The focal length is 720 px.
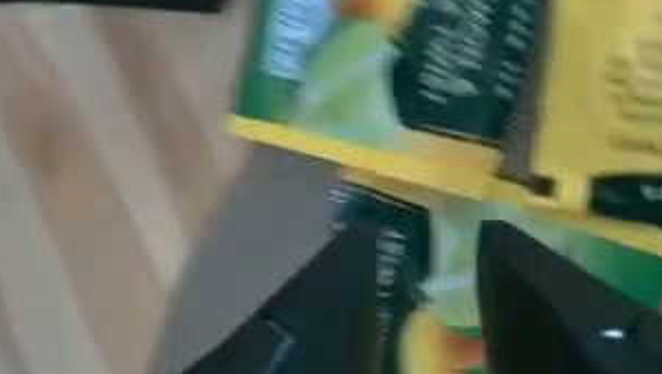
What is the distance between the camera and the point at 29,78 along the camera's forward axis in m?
0.27

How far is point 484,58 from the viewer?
5.74 inches

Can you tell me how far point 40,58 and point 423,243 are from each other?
172 mm

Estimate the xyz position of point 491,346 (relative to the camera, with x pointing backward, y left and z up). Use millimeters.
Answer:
(-98, -22, -22)

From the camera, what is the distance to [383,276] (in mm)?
167

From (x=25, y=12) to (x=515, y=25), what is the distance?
19.8 cm

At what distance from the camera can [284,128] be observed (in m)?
0.18

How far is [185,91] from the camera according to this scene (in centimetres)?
21.4

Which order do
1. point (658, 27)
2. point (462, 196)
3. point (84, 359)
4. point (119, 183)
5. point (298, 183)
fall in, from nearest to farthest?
point (658, 27)
point (462, 196)
point (298, 183)
point (119, 183)
point (84, 359)

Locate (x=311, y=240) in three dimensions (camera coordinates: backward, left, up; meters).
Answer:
(-0.188, 0.005, -0.014)

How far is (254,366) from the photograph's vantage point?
0.212ft

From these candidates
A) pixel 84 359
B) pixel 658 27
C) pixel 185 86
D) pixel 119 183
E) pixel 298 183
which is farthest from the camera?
pixel 84 359

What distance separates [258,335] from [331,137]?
0.10 meters

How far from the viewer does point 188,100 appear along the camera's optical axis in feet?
0.70

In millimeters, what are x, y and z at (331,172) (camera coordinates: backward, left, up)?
(-182, 0, 4)

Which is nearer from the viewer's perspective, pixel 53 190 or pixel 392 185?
pixel 392 185

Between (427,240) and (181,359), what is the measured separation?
10.2 cm

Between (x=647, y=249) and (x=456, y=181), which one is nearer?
(x=647, y=249)

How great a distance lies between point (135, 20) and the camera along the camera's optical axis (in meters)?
0.23

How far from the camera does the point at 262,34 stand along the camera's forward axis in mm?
186

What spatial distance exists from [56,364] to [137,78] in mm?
114

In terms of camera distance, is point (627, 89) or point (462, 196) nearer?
point (627, 89)

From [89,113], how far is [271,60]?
90 mm
